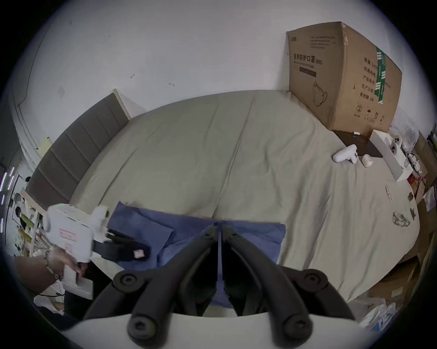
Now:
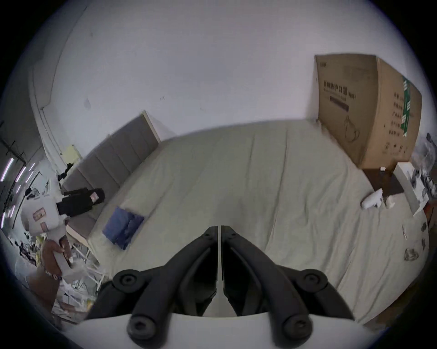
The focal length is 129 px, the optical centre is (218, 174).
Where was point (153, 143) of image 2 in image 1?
[123, 120]
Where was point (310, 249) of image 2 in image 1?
[273, 198]
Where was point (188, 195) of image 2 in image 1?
[148, 157]
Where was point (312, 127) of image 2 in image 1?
[281, 96]
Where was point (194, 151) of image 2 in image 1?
[160, 121]
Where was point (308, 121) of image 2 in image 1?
[277, 91]
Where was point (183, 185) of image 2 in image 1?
[144, 150]
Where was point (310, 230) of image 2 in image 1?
[272, 177]
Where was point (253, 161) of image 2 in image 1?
[214, 121]
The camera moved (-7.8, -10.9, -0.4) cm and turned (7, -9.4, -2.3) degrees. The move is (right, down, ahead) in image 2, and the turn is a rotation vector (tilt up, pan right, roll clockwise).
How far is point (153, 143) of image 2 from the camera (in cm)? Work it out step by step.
In image 1: (123, 120)
Lens distortion: too large to triangulate
Depth by eye ~ 117.4 cm
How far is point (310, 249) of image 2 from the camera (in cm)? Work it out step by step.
In image 1: (273, 198)
Lens distortion: too large to triangulate
Depth by eye ~ 24.9 cm
